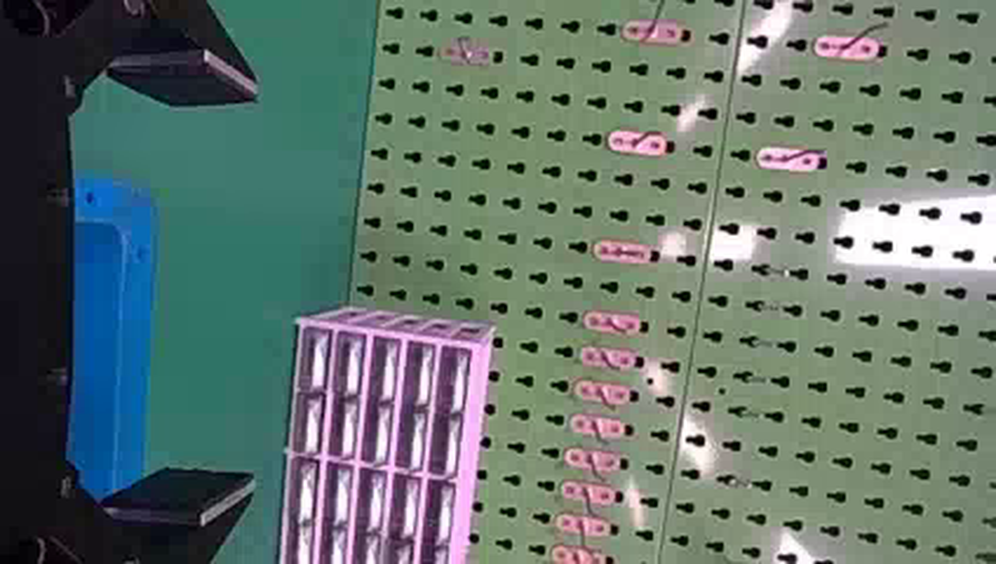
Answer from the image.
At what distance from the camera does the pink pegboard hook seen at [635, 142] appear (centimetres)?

Depth: 69.0 cm.

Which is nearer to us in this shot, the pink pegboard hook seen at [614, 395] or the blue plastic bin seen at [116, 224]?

It looks like the blue plastic bin is nearer.

